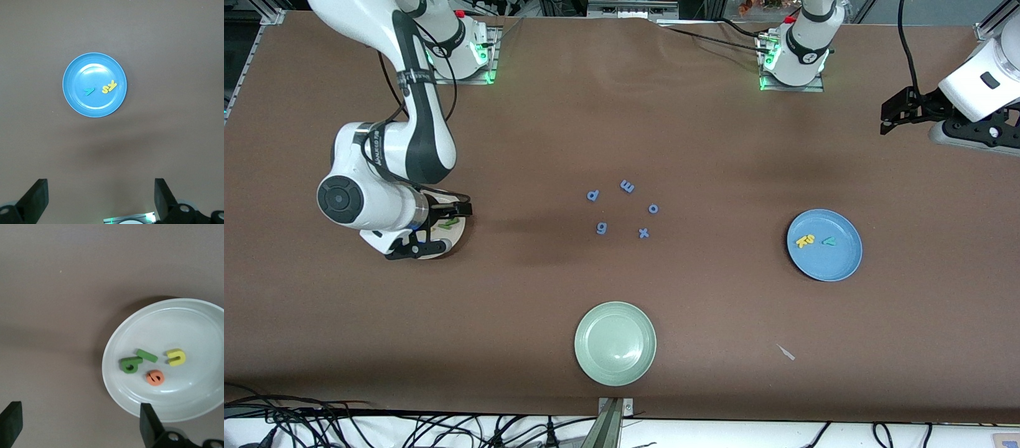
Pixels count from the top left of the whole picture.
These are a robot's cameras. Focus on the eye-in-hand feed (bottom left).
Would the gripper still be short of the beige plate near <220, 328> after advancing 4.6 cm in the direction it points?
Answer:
yep
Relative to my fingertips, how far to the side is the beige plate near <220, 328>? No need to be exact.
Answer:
It's 18 cm to the right.
